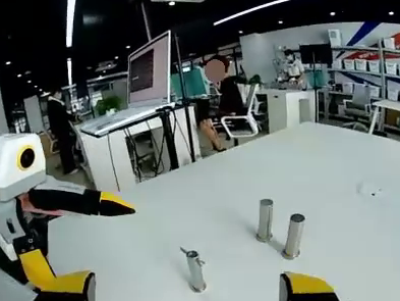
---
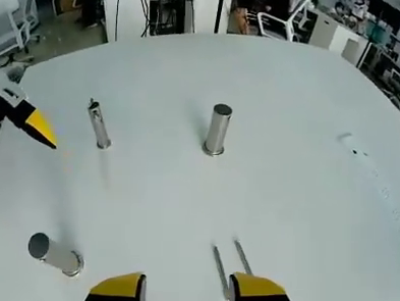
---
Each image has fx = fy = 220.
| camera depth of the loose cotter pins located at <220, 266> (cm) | 17.7 |
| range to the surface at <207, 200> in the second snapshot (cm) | 22.1 |
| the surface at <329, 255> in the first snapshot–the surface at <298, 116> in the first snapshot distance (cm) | 358.0 |
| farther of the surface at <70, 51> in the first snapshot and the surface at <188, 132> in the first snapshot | surface at <70, 51> in the first snapshot |
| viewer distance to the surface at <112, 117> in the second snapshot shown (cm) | 28.7 |
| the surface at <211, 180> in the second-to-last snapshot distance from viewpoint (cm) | 52.0 |
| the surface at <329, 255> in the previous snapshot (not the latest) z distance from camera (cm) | 23.9 |
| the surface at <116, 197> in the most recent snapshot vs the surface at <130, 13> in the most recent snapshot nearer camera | surface at <116, 197> in the most recent snapshot |
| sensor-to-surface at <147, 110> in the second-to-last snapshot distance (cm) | 61.1 |
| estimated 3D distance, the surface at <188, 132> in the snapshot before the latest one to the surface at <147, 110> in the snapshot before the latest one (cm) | 137.4 |
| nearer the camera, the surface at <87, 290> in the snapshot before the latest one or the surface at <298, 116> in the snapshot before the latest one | surface at <87, 290> in the snapshot before the latest one |
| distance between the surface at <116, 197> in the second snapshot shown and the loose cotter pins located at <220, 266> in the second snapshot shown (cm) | 12.6 |
